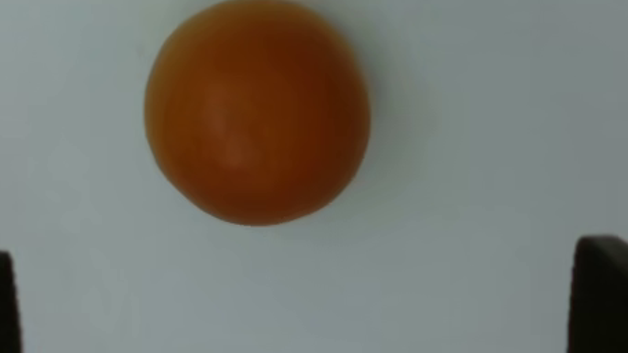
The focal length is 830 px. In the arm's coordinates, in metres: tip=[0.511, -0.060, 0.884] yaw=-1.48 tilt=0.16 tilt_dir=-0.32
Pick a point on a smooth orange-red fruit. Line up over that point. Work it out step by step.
Smooth orange-red fruit: pixel (258, 109)
Spot straight below the gripper: (255, 93)
Error right in the picture ≈ 0.001 m
Error up in the picture ≈ -0.004 m
Picture right, in the arm's axes = (cos(yaw), sin(yaw)) = (cos(-1.48), sin(-1.48)) = (0.091, -0.996)
Picture up, in the arm's axes = (-sin(yaw), cos(yaw)) = (0.996, 0.091)
Move = error right · picture right + error up · picture up = 0.001 · (0.091, -0.996) + (-0.004) · (0.996, 0.091) = (-0.004, -0.001) m
Goal = tip + move = (0.511, -0.060) + (-0.004, -0.001) = (0.507, -0.061) m
Length of the move = √((-0.004)² + (-0.001)²) = 0.004 m
Lined up to begin with (within 0.02 m)? 0.004 < 0.02, so yes
